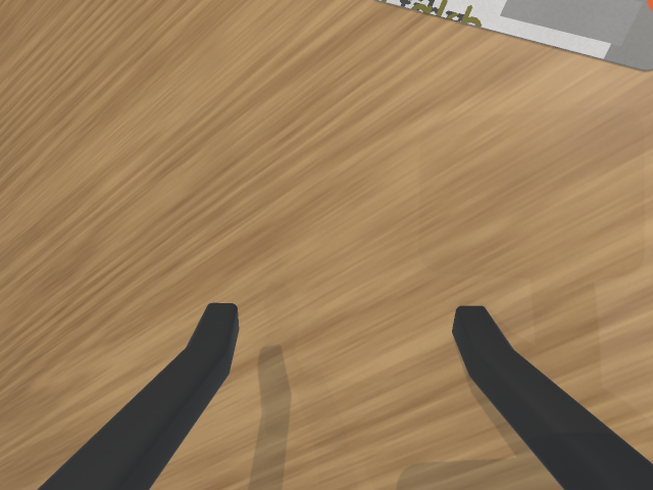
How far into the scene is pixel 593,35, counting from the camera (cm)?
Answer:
Around 13.0 centimetres.
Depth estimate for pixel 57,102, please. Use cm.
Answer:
About 22.3 centimetres.
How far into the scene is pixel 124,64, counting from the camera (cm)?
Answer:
Looks like 20.5 centimetres.
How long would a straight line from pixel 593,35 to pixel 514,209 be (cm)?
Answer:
About 4.9 centimetres, straight-line.
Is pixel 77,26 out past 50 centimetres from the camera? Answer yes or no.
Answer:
no
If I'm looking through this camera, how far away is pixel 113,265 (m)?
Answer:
It's 0.205 metres away.
